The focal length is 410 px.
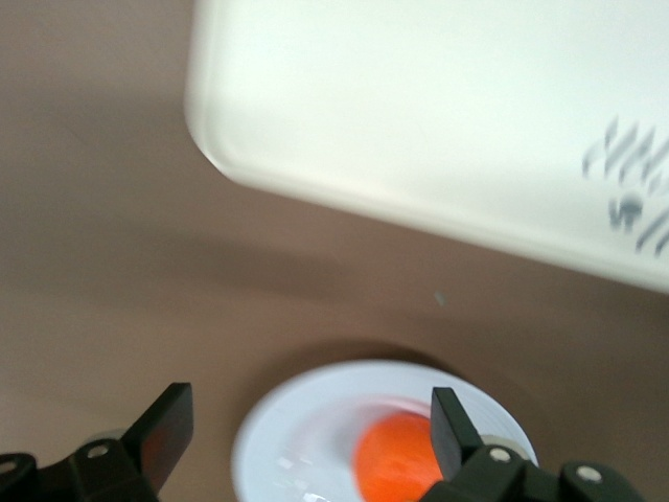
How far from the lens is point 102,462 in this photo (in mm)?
101

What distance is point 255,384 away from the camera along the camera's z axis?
31.7cm

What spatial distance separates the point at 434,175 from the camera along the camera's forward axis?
24.7cm

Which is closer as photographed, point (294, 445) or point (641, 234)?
point (641, 234)

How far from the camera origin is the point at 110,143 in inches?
10.44

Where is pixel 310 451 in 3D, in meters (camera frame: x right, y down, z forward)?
(-0.021, 0.154, 0.317)

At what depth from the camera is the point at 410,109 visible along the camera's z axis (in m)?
0.236

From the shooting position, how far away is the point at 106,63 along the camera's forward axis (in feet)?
0.816

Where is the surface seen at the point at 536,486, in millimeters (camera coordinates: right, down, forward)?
(50, 58, 101)

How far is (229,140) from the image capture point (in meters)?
0.252

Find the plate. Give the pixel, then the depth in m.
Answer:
(283, 450), 0.310 m

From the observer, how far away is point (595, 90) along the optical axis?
8.76 inches

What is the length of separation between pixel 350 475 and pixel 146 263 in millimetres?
232

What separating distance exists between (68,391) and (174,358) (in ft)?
0.353

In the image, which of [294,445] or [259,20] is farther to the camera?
[294,445]

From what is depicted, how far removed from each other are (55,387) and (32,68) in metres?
0.249

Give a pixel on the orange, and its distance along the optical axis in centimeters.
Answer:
(391, 460), 27.2 centimeters

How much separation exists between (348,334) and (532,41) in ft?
0.698

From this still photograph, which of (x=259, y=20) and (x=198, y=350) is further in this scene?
(x=198, y=350)
